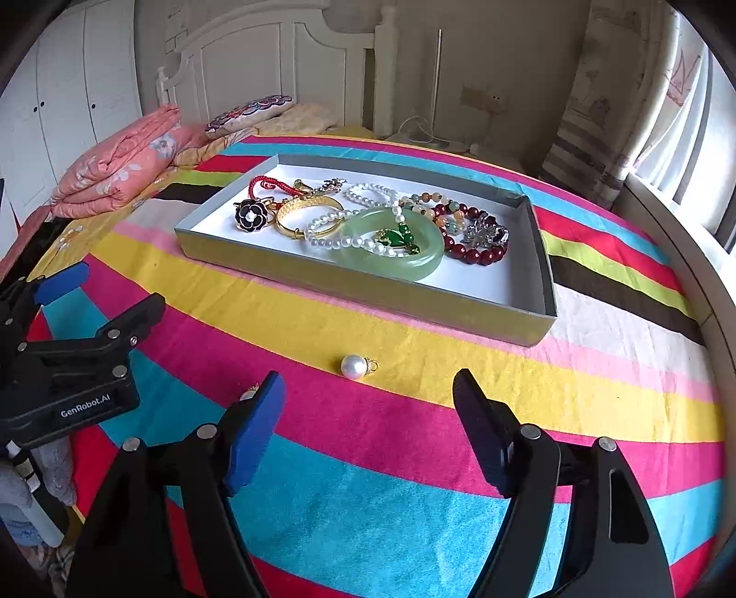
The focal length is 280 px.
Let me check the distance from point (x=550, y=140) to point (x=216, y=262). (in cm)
117.6 cm
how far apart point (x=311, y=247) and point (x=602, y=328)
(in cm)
24.9 cm
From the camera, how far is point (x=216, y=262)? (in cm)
20.1 cm
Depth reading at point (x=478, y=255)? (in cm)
20.4 cm
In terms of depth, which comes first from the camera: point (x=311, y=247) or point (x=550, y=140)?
Point (x=311, y=247)
